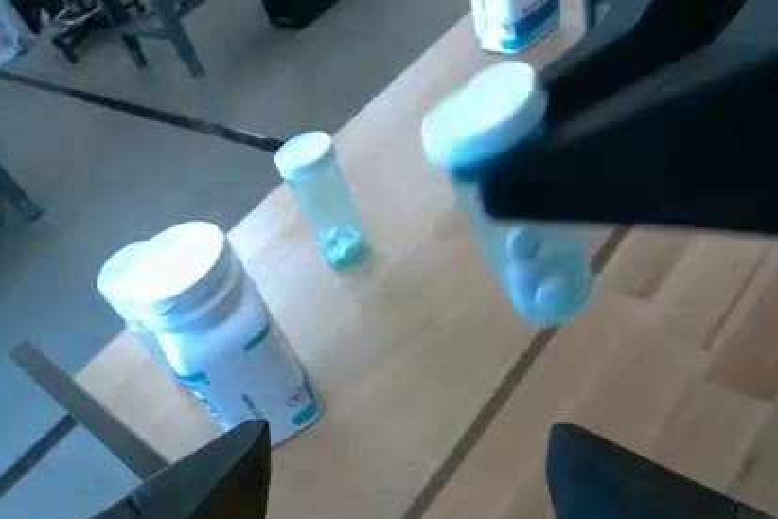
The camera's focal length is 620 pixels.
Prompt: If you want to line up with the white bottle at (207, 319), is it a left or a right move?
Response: left

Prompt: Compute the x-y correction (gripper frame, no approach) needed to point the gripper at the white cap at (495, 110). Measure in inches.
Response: 0.5 inches to the right, then 2.3 inches up

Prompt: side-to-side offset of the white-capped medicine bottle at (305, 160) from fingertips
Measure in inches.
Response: 1.5 inches to the left

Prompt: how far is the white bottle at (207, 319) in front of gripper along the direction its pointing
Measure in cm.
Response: 8.9 centimeters

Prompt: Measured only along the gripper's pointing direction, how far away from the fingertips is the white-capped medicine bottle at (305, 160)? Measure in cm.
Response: 18.0 centimeters

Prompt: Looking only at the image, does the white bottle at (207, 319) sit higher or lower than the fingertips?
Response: higher

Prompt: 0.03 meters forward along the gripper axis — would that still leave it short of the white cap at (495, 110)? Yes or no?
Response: no

